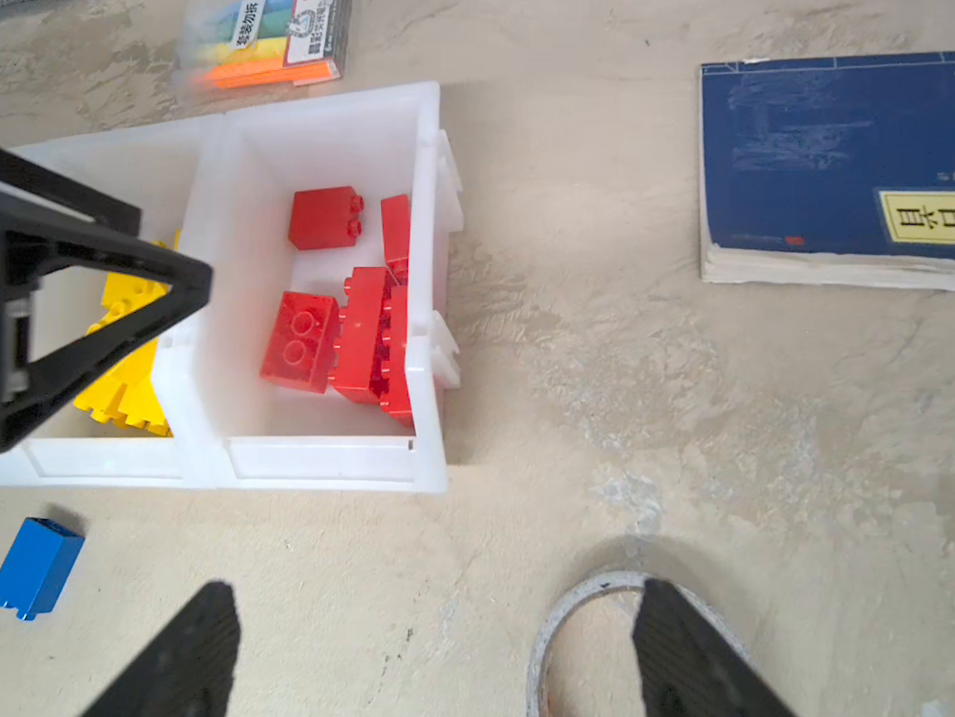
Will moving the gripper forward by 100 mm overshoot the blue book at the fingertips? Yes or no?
no

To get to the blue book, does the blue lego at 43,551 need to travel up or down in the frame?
up

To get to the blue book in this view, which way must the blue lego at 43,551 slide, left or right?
right

